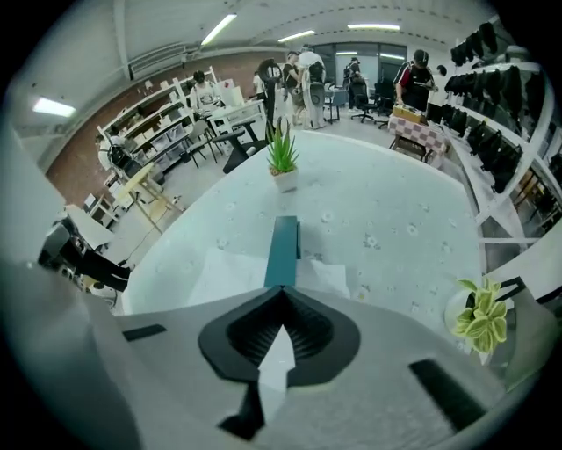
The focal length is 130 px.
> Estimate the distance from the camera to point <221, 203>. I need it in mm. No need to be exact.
286
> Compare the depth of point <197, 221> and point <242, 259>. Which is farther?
point <197, 221>
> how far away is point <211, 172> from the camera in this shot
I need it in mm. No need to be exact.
2105
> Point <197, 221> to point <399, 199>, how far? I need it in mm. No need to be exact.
434
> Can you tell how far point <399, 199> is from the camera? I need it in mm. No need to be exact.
209
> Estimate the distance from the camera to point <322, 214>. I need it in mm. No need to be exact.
221
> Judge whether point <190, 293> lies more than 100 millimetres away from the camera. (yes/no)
Yes.
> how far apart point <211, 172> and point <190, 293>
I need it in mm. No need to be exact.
2436
